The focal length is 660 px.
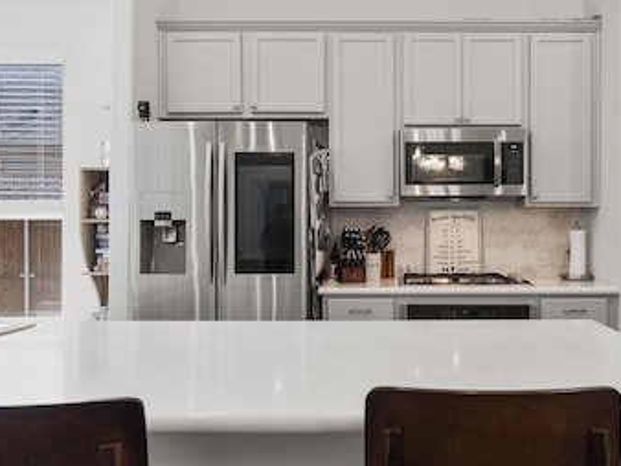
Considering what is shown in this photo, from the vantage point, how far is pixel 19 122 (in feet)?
17.3

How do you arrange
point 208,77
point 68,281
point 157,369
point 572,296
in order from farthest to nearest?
point 68,281 > point 208,77 > point 572,296 > point 157,369

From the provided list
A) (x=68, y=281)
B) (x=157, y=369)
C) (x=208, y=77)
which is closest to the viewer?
(x=157, y=369)

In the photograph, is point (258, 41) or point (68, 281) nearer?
point (258, 41)

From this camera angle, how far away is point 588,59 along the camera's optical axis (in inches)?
144

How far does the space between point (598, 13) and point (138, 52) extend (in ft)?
8.62

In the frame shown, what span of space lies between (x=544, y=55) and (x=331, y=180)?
4.80ft

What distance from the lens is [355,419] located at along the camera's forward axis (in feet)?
3.81

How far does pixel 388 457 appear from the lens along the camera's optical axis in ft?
3.24

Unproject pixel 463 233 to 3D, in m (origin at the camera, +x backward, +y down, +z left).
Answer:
(-4.07, 0.01, -0.98)

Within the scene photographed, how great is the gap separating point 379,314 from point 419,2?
2019mm

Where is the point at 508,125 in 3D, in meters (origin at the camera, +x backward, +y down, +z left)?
(-3.75, -0.64, -1.17)

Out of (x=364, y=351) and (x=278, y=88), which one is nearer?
(x=364, y=351)

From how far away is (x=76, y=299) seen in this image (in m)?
5.11

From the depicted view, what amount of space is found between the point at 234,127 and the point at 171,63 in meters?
0.80

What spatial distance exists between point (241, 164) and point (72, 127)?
217 centimetres

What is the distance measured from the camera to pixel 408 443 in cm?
98

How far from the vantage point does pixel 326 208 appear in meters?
3.99

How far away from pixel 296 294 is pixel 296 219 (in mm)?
392

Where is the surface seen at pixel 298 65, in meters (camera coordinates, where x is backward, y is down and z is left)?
(-3.90, -0.99, 0.06)

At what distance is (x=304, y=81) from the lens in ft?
12.8

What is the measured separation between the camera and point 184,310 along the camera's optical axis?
138 inches

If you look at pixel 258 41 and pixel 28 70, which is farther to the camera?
pixel 28 70
